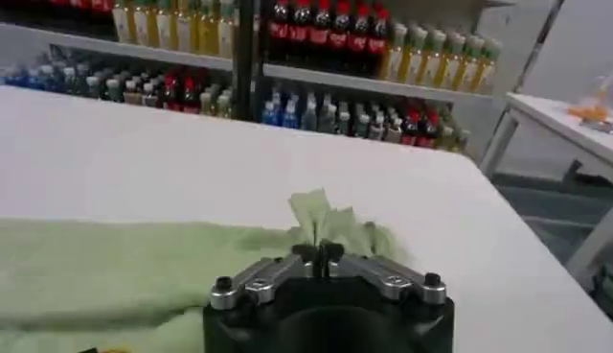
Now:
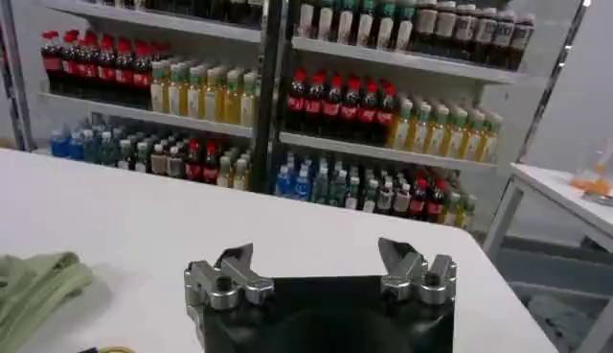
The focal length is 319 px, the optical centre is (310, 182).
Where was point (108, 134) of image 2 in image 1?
[72, 71]
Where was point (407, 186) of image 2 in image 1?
[399, 121]
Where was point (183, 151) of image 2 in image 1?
[159, 88]
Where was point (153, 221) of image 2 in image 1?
[122, 150]
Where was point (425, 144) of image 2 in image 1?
[419, 74]
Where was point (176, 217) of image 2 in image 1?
[149, 145]
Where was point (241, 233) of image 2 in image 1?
[224, 161]
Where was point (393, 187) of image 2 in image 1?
[384, 122]
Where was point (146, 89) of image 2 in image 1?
[107, 15]
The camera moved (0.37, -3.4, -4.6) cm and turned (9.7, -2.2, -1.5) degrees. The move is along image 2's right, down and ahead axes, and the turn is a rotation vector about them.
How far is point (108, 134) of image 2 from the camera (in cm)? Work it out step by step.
In image 1: (72, 71)
Lens distortion: small
Corrected for the turn = (72, 71) rotated by (-9.7, 2.2, 1.5) degrees = (102, 125)
Shift in y = 125 - 134 = -9 px, too small to triangulate
Depth by eye ≈ 132.9 cm
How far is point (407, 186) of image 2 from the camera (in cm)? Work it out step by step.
In image 1: (399, 121)
Lens distortion: small
Corrected for the turn = (399, 121) rotated by (-9.7, 2.2, 1.5) degrees = (412, 178)
Shift in y = 178 - 186 = -8 px, too small to triangulate
Depth by eye ≈ 133.0 cm
